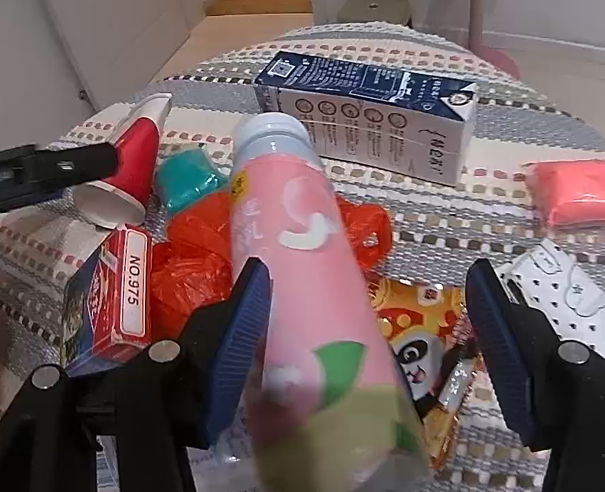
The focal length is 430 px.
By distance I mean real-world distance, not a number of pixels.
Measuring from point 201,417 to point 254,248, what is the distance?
83 mm

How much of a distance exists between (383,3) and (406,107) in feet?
4.598

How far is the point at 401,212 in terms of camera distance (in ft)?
0.805

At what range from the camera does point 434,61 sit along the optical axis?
1.026 ft

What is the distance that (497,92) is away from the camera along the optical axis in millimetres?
280

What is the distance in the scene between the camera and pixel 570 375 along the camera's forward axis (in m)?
0.072

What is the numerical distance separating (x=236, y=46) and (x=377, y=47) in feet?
5.848

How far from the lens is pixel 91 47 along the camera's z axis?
57.37 inches

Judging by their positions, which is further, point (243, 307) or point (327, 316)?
point (327, 316)

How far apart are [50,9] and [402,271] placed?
63.87 inches

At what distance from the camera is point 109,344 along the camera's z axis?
0.169m

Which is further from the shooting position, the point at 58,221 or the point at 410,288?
the point at 58,221

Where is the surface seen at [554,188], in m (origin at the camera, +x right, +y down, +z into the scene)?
(0.139, -0.028, 0.206)

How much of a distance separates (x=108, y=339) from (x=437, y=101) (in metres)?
0.203

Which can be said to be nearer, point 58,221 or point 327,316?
point 327,316

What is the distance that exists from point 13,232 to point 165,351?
0.307m

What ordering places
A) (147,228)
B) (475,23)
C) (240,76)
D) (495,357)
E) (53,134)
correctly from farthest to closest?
1. (53,134)
2. (475,23)
3. (240,76)
4. (147,228)
5. (495,357)

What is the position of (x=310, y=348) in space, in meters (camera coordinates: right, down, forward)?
(0.002, 0.029, 0.120)

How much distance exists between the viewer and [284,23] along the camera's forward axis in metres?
1.939

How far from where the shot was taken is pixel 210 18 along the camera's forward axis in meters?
2.147

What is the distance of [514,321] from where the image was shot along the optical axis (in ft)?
0.298

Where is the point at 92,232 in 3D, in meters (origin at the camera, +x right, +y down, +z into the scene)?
(-0.152, -0.003, 0.280)

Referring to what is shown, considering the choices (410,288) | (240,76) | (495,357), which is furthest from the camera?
(240,76)
